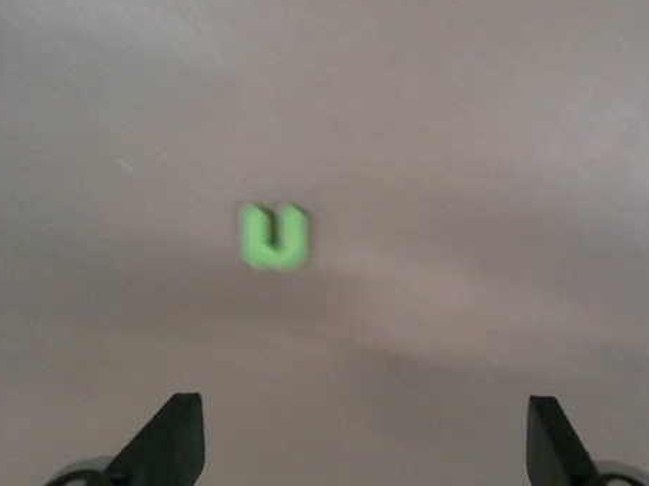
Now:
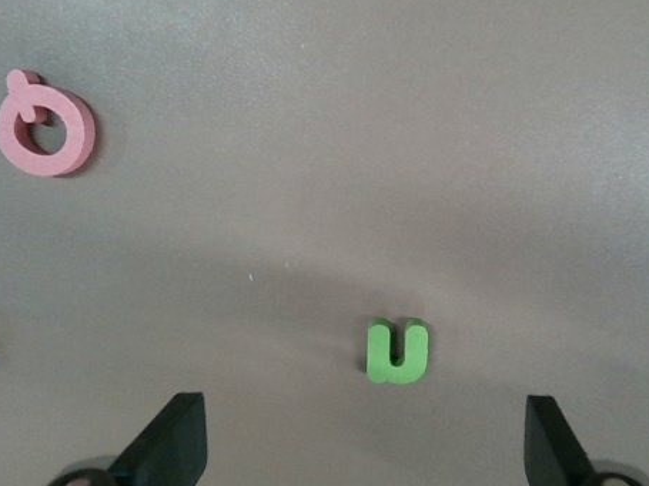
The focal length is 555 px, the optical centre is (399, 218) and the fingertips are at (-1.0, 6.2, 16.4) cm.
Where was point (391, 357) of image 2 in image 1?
[269, 241]
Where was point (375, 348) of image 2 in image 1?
[254, 233]
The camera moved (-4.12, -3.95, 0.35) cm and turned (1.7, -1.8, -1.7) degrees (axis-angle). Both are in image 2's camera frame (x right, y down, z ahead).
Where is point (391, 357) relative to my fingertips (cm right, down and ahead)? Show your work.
In image 1: (269, 241)
Lens distortion: small
Without the rotation = (269, 241) rotated by (-1.7, 1.8, 1.7) degrees = (286, 254)
Parallax in x = 286 − 391 = -105 px
Pixels from centre = 286 − 399 = -113 px
Depth = (focal length × move right − pixels from centre × move ahead) ÷ parallax = (555 × (-4.12) − (-113) × 0.35) ÷ (-105) = (-2286.6 − (-39.55)) ÷ (-105) = -2247.05 ÷ (-105) = 21.4 cm
Right of the camera = (x − centre x) × depth ÷ focal length = (391 − 399) × 21.4 ÷ 555 = -0.3 cm
Down from the camera = (y − centre y) × depth ÷ focal length = (357 − 218) × 21.4 ÷ 555 = 5.4 cm
From the fingertips = (right, down, depth) − fingertips = (-0.3, 5.4, 21.4) − (-1.0, 6.2, 16.4) = (0.7, -0.8, 5.0) cm
Would closing now pinch that exact spot? no
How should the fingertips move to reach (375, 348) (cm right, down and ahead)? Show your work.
In image 1: (254, 233)
Lens distortion: small
Without the rotation = (254, 233) rotated by (-1.7, 1.8, 1.7) degrees = (272, 245)
Parallax in x = 272 − 375 = -103 px
Pixels from centre = 272 − 399 = -127 px
Depth = (focal length × move right − pixels from centre × move ahead) ÷ parallax = (555 × (-4.12) − (-127) × 0.35) ÷ (-103) = (-2286.6 − (-44.45)) ÷ (-103) = -2242.15 ÷ (-103) = 21.8 cm
Right of the camera = (x − centre x) × depth ÷ focal length = (375 − 399) × 21.8 ÷ 555 = -0.9 cm
Down from the camera = (y − centre y) × depth ÷ focal length = (348 − 218) × 21.8 ÷ 555 = 5.1 cm
From the fingertips = (right, down, depth) − fingertips = (-0.9, 5.1, 21.8) − (-1.0, 6.2, 16.4) = (0.1, -1.1, 5.4) cm
Would closing now pinch that exact spot? no
